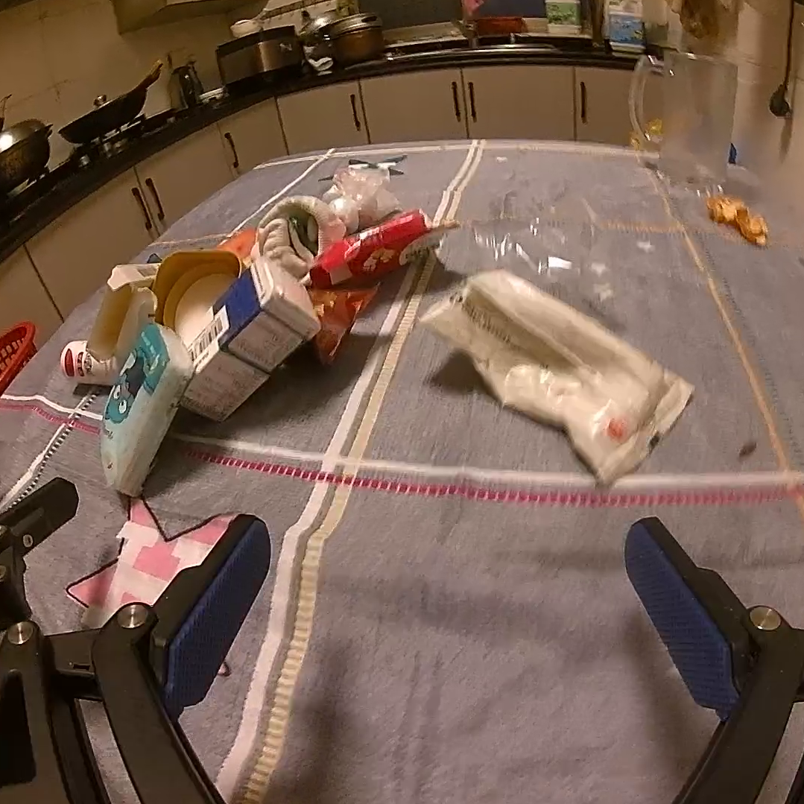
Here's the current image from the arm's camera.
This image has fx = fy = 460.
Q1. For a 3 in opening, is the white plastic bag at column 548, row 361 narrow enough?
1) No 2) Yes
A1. 2

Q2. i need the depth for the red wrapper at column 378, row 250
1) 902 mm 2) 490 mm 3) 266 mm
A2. 3

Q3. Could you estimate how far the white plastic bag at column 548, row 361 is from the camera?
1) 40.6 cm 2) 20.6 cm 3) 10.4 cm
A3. 2

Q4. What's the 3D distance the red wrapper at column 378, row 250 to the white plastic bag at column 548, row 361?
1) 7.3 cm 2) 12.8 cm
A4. 2

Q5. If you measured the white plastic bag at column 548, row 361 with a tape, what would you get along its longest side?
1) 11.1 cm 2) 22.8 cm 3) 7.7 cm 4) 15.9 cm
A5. 1

